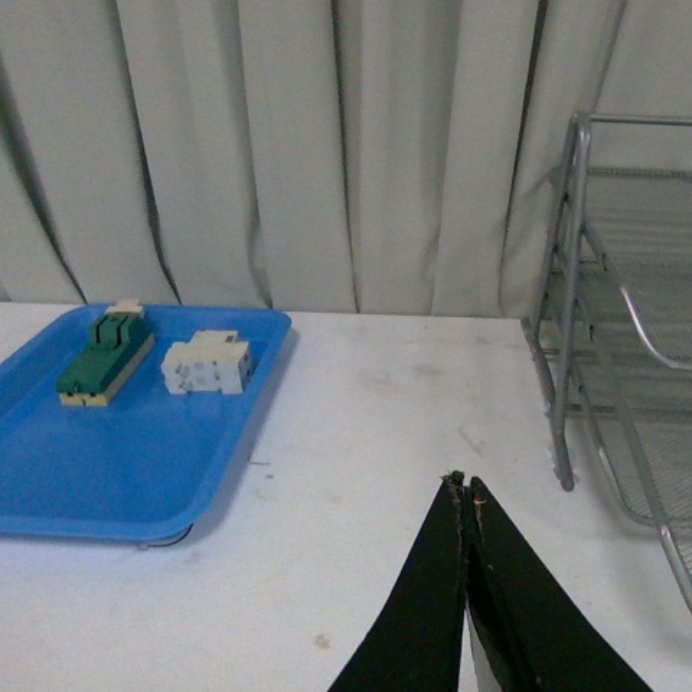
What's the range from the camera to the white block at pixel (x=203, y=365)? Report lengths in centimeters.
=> 55.4 cm.
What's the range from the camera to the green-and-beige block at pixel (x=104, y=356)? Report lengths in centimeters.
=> 57.1 cm.
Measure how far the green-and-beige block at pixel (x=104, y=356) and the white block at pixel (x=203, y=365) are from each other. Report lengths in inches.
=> 4.2 in.
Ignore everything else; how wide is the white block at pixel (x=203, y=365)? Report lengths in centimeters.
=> 8.3 cm.
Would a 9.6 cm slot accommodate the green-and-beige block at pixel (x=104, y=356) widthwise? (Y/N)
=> Y.
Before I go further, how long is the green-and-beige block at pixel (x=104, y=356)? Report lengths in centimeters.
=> 12.3 cm.
